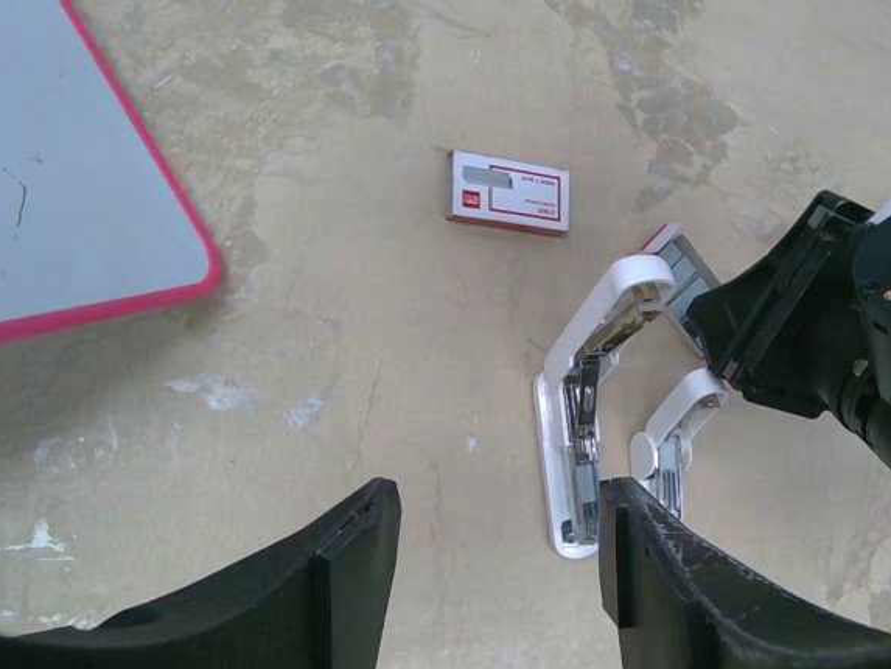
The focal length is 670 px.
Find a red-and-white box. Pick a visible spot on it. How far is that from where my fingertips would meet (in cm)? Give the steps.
Where the fingertips would meet: at (506, 493), depth ≈ 14.8 cm
Red-and-white box: at (506, 193), depth ≈ 36.8 cm
Ahead = object depth − fingertip depth = 36.8 − 14.8 = 22.0 cm
Right of the fingertips ≈ -1.2 cm
Down from the fingertips ≈ -12.7 cm
Straight-line distance = √(ahead² + right² + down²) = √(22.0² + (-1.2)² + (-12.7)²) = 25.4 cm
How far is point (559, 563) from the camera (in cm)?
37.3
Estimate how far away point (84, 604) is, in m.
0.283
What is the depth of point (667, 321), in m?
0.421
